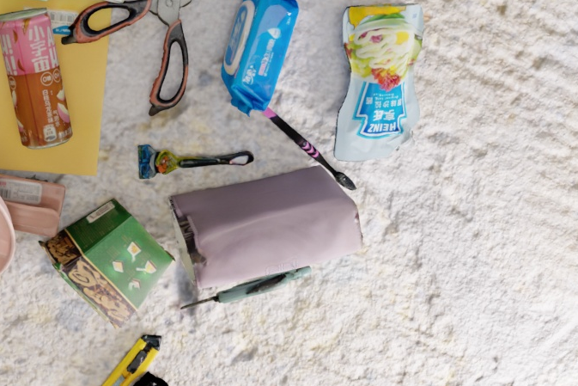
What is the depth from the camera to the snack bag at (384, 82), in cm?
95.7
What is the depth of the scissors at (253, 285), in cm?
94.1
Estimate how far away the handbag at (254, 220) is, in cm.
92.0
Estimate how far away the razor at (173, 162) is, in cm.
94.8
